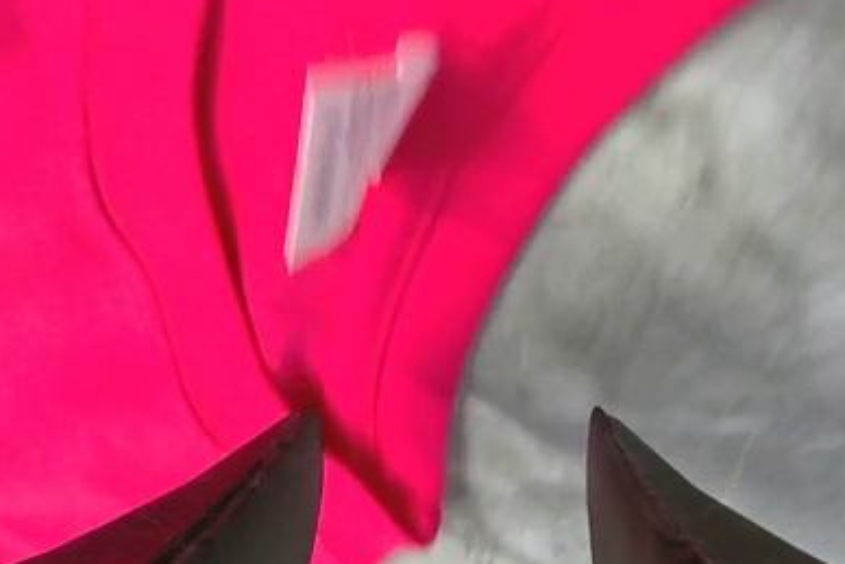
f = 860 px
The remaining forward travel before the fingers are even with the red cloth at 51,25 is 0.056 m.
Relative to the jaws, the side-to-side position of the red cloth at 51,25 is 0.072 m left.
